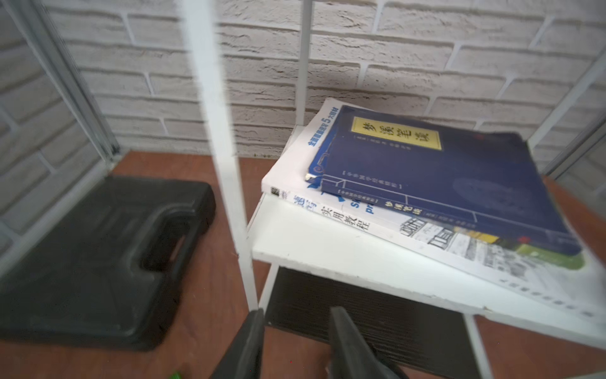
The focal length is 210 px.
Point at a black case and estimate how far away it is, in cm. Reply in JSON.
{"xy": [91, 290], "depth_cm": 23.9}
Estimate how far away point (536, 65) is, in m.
0.409
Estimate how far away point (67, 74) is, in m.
0.424
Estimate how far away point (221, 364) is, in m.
0.060
